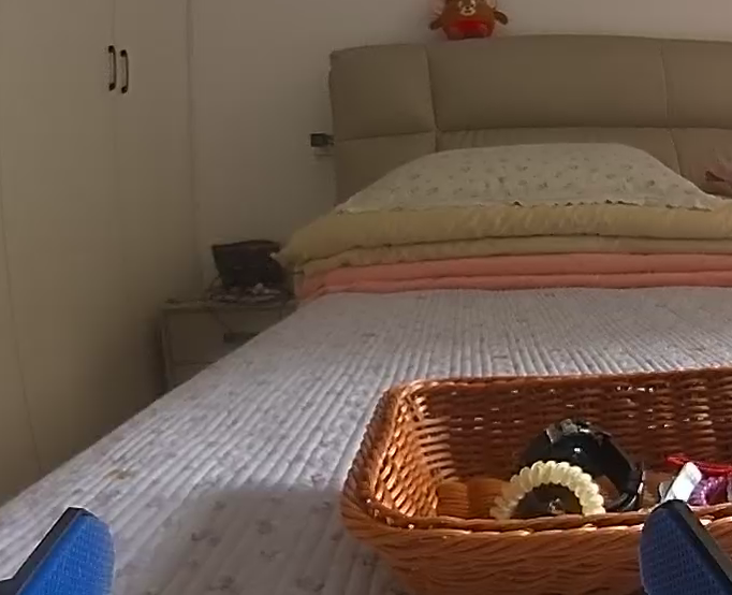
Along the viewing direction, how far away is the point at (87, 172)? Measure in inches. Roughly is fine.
60 inches.
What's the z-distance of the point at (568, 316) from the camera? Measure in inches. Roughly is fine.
36 inches.
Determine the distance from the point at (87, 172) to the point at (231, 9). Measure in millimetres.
837 millimetres.
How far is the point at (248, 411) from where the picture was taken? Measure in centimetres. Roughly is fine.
56 centimetres.
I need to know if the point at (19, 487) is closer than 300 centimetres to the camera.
Yes.
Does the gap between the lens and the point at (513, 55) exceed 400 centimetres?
No.
